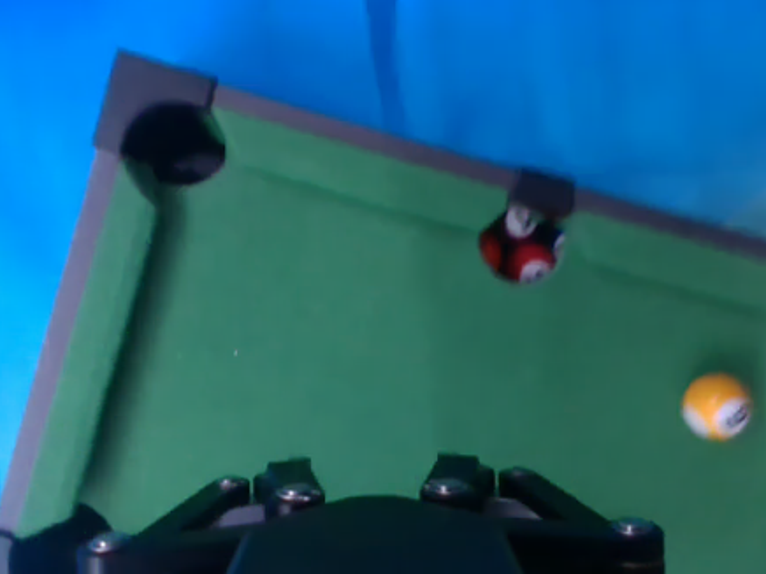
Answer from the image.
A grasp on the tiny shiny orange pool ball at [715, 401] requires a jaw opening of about 2.6 centimetres.
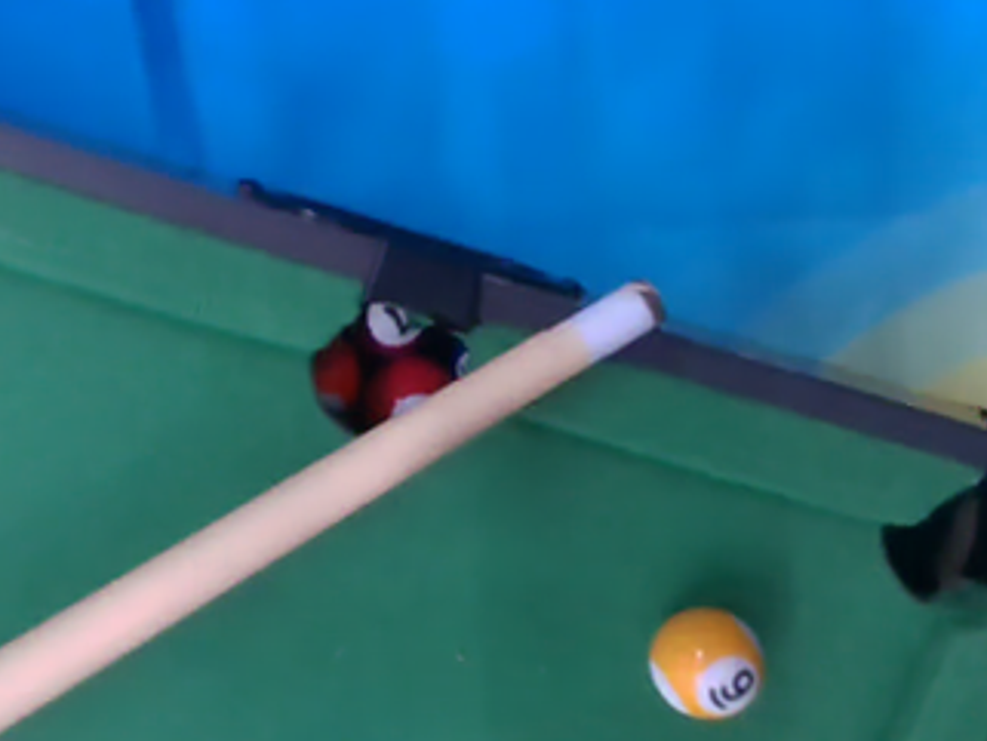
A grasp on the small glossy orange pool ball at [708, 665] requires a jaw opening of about 2.5 centimetres.
